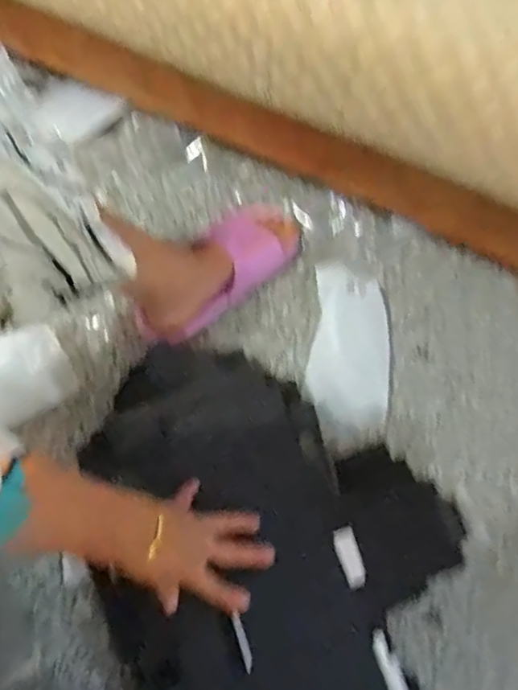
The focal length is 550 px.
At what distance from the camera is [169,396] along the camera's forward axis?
58.8 cm

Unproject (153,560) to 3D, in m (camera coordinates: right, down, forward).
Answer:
(-0.086, 0.176, 0.450)

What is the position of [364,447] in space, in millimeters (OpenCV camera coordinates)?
(122, 118, 634)

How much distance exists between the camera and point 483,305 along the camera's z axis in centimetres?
69.1

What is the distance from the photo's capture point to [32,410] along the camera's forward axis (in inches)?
24.50

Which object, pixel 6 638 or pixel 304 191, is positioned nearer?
pixel 6 638

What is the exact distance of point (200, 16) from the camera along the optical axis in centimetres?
41.5

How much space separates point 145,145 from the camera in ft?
2.475

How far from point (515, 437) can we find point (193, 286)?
16.31 inches

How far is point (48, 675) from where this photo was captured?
22.48 inches

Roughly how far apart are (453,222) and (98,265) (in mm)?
397

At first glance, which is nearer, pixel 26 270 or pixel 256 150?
pixel 26 270

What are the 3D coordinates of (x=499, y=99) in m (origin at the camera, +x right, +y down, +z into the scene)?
(0.163, -0.166, 0.371)

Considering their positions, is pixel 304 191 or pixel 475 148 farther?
pixel 304 191

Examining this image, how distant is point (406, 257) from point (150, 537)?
47.5cm

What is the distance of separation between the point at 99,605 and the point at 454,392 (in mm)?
469

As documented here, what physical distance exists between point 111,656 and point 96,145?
626 mm

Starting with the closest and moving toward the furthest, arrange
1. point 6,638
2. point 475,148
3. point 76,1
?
point 475,148
point 76,1
point 6,638

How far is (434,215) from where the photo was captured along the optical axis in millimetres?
642

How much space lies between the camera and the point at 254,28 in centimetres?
40.5

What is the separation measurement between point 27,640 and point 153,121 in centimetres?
64.0

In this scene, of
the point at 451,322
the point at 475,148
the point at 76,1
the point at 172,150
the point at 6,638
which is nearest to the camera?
the point at 475,148

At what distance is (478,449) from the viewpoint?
25.36 inches
